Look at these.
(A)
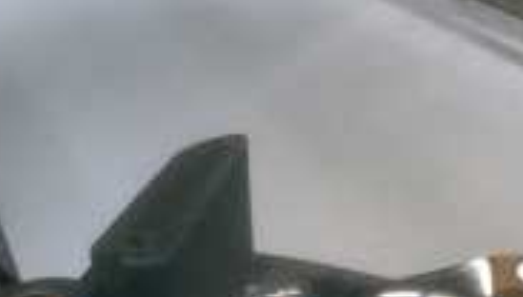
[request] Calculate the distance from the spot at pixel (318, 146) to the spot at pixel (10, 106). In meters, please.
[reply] 0.183
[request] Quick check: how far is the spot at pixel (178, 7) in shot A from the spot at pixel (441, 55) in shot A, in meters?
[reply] 0.174
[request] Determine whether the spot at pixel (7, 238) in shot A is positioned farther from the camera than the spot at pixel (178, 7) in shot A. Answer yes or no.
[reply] no
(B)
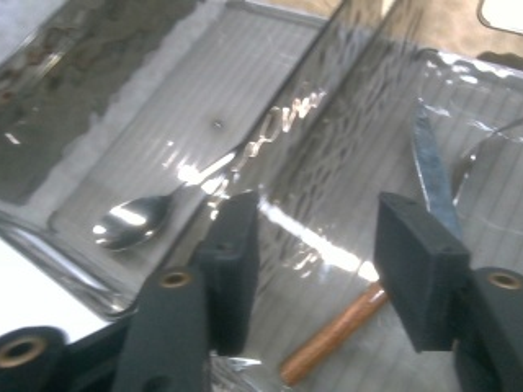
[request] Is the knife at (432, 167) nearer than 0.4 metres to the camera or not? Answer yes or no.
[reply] yes
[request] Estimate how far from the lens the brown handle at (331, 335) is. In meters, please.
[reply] 0.176
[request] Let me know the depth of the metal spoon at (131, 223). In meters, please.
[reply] 0.238
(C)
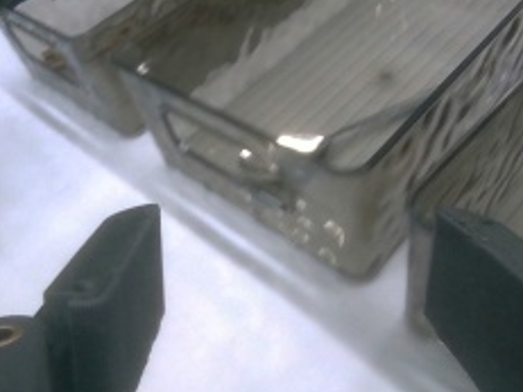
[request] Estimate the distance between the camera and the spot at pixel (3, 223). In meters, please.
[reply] 0.296
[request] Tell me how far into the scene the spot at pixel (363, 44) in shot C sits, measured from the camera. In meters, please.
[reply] 0.338
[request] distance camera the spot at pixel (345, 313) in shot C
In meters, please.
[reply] 0.217
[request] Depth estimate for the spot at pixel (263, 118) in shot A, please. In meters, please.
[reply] 0.288
